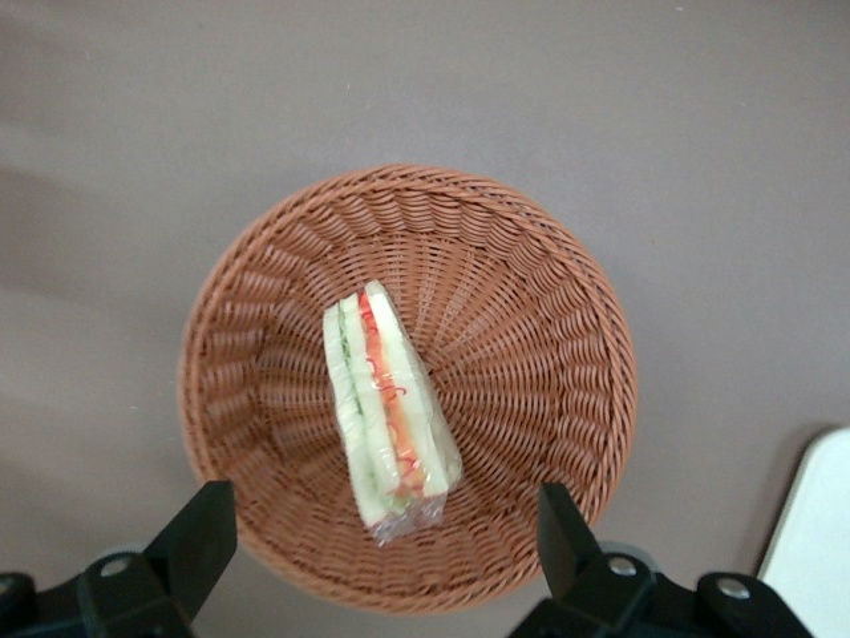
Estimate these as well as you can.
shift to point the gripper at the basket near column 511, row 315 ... right: 7.3 cm, then up: 2.5 cm
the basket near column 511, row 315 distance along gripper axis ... 21.1 cm
